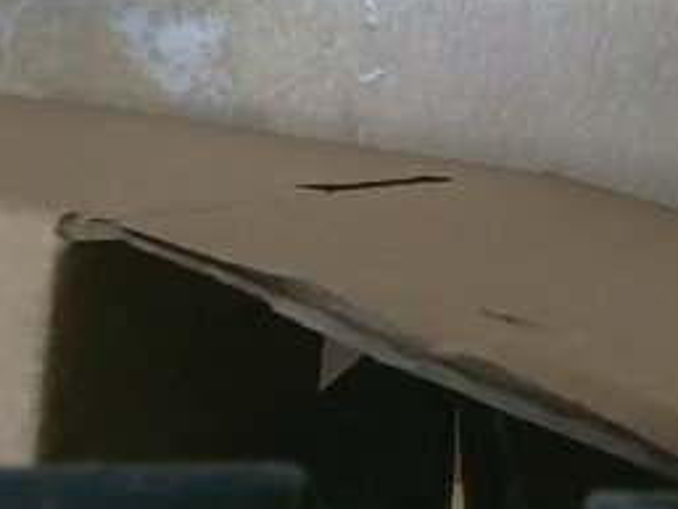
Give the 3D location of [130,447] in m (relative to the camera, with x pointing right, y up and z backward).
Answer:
(-0.017, -0.016, -0.092)

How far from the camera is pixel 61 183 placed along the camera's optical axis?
99 millimetres

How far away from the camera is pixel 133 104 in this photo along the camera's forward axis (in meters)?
0.185

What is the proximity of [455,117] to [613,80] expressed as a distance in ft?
0.082

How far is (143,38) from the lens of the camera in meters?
0.181

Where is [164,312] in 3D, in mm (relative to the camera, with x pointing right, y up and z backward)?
(-15, -5, -93)

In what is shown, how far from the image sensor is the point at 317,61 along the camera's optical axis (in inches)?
6.47

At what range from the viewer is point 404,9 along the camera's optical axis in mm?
155

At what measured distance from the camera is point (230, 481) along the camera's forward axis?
0.035 meters

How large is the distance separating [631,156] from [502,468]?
0.258 feet

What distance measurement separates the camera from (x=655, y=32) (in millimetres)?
136

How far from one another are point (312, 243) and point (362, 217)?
0.64 inches

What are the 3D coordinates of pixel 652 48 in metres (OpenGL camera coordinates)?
(0.043, 0.028, -0.137)

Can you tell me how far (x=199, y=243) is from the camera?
3.36 inches

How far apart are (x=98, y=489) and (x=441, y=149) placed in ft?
0.411

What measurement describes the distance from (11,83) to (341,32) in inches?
2.82

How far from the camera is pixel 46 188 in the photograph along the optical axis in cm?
9.3
